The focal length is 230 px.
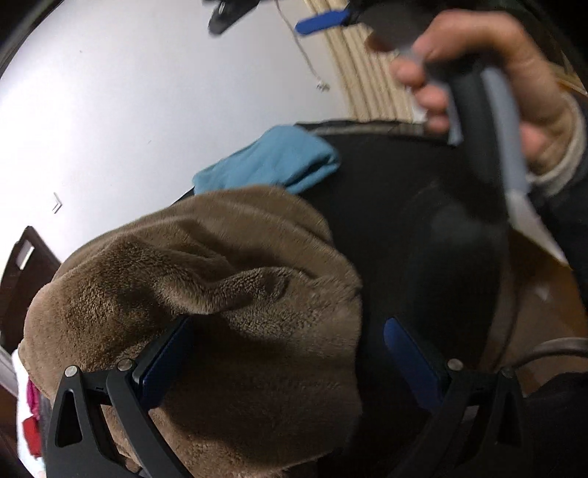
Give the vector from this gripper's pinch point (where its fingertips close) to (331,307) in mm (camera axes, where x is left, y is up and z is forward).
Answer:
(-26, -1, 7)

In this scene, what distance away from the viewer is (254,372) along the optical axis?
0.354 ft

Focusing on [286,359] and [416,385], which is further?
[286,359]

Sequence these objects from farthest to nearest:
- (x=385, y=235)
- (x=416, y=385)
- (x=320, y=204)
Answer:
(x=320, y=204)
(x=385, y=235)
(x=416, y=385)

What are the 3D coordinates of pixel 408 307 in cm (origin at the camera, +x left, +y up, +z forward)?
(-8.3, -4.0, 13.8)

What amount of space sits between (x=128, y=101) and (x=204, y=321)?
3.644ft

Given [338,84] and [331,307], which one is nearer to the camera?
[331,307]

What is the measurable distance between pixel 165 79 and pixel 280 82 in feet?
1.831

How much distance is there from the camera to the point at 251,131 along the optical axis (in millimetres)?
984

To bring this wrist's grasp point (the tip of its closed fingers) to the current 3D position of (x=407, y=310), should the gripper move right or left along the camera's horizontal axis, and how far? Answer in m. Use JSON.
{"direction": "right", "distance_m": 0.082}

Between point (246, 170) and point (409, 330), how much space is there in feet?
1.144

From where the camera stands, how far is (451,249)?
153 mm

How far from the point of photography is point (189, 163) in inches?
36.57

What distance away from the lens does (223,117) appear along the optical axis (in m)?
0.891

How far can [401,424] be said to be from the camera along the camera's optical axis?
8.7 cm

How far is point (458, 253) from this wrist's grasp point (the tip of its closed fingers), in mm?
143

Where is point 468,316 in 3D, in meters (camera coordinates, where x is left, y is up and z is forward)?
(-0.119, -0.044, 0.111)

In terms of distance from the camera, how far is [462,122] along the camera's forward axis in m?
0.078

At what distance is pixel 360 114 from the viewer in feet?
3.350

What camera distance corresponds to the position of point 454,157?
0.240m

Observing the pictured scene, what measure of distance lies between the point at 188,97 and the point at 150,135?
244mm

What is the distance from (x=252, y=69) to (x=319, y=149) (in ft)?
3.015

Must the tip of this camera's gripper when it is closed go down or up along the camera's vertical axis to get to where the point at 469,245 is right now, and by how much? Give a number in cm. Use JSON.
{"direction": "up", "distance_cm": 4.0}

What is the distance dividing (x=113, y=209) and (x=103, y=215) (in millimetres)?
67

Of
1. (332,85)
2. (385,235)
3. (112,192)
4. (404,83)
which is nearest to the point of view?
(404,83)

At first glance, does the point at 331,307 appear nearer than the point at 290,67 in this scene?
Yes

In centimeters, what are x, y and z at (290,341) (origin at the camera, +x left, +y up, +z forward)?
(-0.1, -5.2, 12.3)
